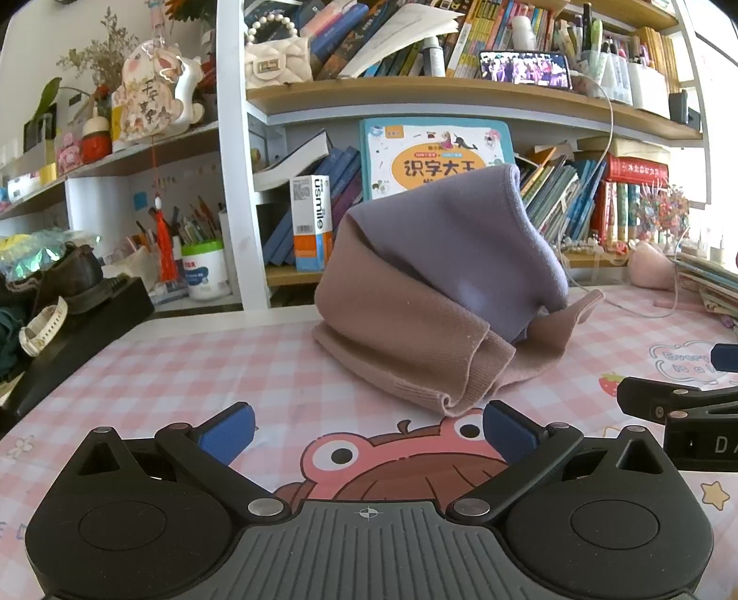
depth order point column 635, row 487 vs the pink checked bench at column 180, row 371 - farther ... The pink checked bench at column 180, row 371
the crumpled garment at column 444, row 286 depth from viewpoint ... 288 millimeters
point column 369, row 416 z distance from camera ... 243 millimeters
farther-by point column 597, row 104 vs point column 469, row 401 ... 190 millimeters
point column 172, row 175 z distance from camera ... 713 millimeters
